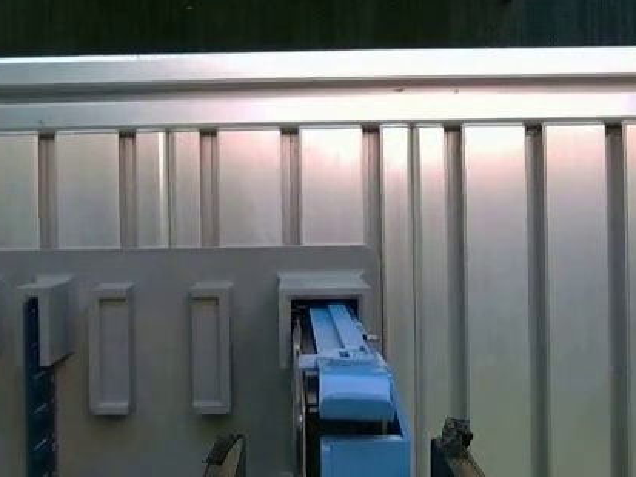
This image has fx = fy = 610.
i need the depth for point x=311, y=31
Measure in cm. About 110.1 cm
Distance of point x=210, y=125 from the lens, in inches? About 11.5 in
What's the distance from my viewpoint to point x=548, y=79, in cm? About 29.5 cm
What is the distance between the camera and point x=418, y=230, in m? About 0.297 m
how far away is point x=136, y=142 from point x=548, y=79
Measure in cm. About 20.3 cm
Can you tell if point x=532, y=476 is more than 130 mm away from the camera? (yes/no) Yes
